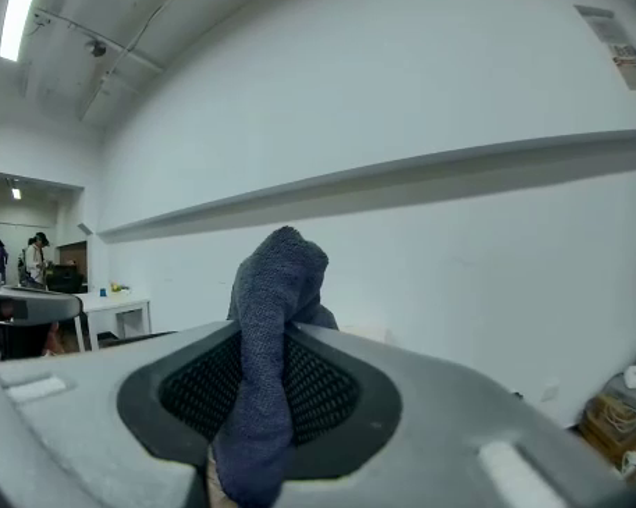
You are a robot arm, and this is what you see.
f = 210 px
I want to know how far point <373, 319> is from the camera.
[1] 66cm [2] 99cm
2

From this vantage point, how far off is point <273, 351>?
[1] 2cm [2] 22cm [3] 5cm [4] 10cm
4

Kindly provide the distance between the cloth seen at <273, 329> and point <427, 260>.
[1] 94cm [2] 56cm
1

Which is nearer in depth, the cloth seen at <273, 329> or point <361, 56>?
[1] the cloth seen at <273, 329> [2] point <361, 56>
1

Quick one: point <191, 238> or point <330, 343>, which is farther out from the camera?
[1] point <330, 343> [2] point <191, 238>
2

